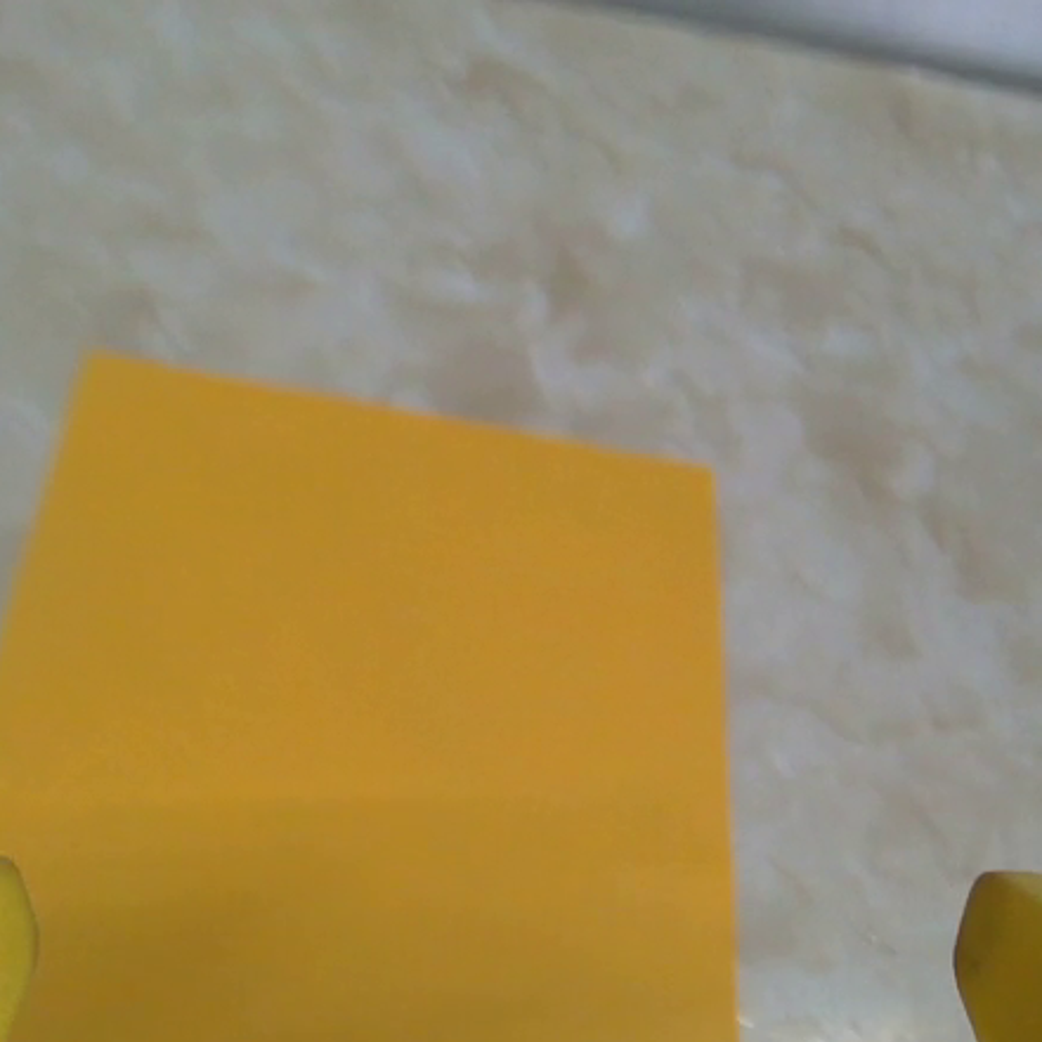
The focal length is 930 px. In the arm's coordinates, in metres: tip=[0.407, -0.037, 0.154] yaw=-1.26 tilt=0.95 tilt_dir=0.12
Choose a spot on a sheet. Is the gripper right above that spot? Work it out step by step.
Sheet: pixel (362, 757)
Going straight down, the gripper lands at: (331, 986)
Offset right in the picture ≈ 0.003 m
Offset up in the picture ≈ 0.055 m
Picture right, in the arm's axes = (cos(yaw), sin(yaw)) = (cos(-1.26), sin(-1.26)) = (0.306, -0.952)
Picture up, in the arm's axes = (-sin(yaw), cos(yaw)) = (0.952, 0.306)
Move = offset right × picture right + offset up × picture up = 0.003 × (0.306, -0.952) + 0.055 × (0.952, 0.306) = (0.053, 0.014) m
New position = tip + move = (0.407, -0.037) + (0.053, 0.014) = (0.460, -0.023) m
Length of the move = √(0.053² + 0.014²) = 0.055 m
Lined up (within 0.02 m)? 0.055 ≥ 0.02, so no
